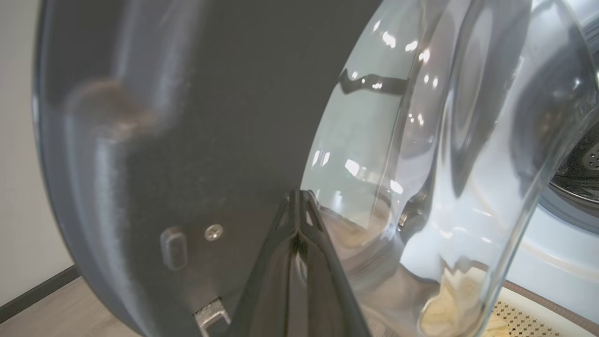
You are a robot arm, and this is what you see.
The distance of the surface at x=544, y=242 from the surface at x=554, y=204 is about 0.078 m.
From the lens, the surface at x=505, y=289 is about 0.420 m away.
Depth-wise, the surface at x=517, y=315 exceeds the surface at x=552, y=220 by 0.073 m.
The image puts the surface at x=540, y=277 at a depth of 0.380 m.
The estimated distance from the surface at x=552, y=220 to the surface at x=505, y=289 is 0.169 m.
